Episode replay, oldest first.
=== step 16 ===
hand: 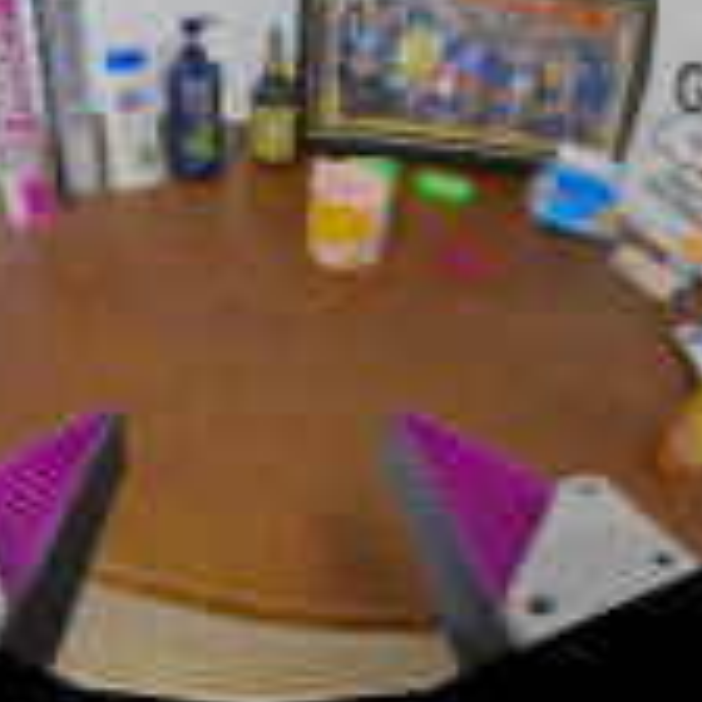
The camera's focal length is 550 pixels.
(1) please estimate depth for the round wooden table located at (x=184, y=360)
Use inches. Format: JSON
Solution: {"answer_in": 21.5}
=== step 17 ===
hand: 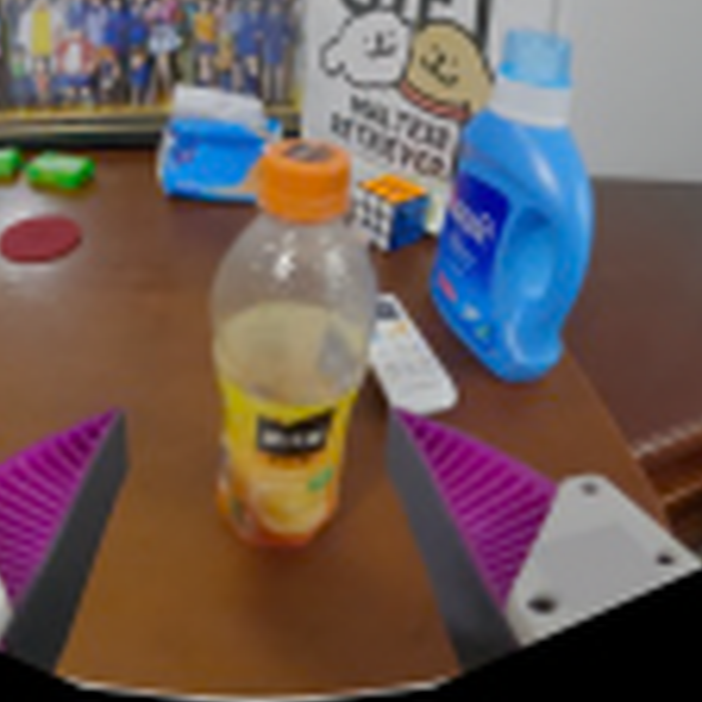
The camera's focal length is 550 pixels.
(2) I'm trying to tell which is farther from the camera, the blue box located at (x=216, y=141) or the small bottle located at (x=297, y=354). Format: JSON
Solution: {"answer": "blue box"}
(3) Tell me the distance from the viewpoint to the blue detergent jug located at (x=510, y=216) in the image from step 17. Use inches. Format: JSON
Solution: {"answer_in": 14.4}
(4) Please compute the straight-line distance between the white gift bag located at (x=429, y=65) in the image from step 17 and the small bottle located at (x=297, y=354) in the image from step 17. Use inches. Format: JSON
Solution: {"answer_in": 16.2}
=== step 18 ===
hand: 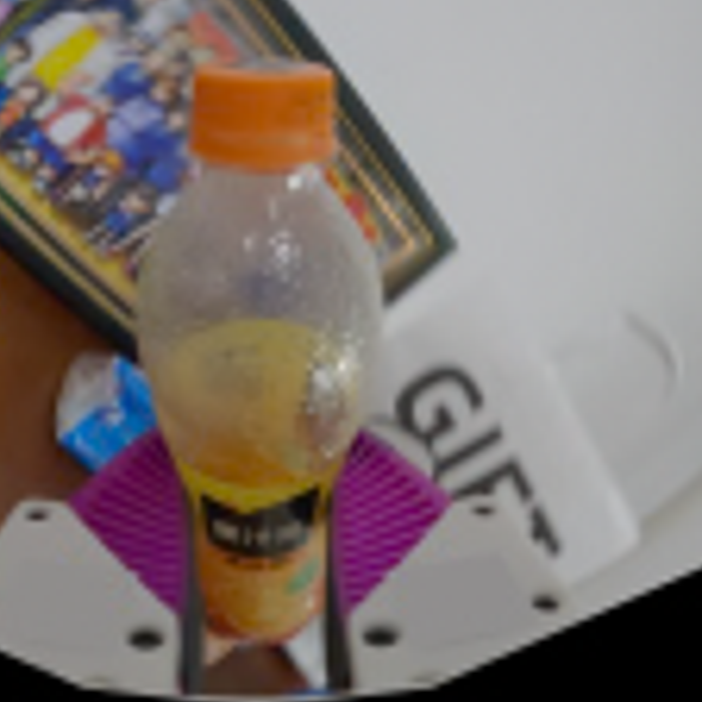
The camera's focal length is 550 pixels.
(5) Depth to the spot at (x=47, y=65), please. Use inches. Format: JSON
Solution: {"answer_in": 14.5}
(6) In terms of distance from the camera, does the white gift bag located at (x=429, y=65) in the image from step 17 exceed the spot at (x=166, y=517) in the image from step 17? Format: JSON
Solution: {"answer": true}
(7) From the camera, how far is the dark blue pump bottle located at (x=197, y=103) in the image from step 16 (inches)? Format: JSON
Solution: {"answer_in": 26.3}
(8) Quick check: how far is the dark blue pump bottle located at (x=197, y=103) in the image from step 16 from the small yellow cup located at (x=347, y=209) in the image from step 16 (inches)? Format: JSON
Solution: {"answer_in": 10.9}
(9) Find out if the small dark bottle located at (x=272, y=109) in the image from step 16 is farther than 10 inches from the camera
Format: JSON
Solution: {"answer": true}
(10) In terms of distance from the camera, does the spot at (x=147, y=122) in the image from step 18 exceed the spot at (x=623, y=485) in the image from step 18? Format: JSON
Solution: {"answer": false}
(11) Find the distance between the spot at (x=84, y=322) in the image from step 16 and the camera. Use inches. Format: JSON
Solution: {"answer_in": 21.9}
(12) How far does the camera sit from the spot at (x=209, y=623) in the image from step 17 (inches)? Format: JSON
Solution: {"answer_in": 9.8}
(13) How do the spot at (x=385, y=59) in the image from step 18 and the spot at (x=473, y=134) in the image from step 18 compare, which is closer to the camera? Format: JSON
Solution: {"answer": "spot at (x=385, y=59) in the image from step 18"}
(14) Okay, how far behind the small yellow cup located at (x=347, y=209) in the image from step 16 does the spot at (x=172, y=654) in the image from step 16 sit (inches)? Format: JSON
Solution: {"answer_in": 24.7}
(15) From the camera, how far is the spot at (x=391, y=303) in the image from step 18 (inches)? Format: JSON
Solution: {"answer_in": 24.8}
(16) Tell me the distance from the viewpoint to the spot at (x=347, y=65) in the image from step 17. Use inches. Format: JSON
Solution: {"answer_in": 21.8}
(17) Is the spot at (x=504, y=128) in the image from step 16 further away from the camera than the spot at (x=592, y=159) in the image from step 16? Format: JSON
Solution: {"answer": true}
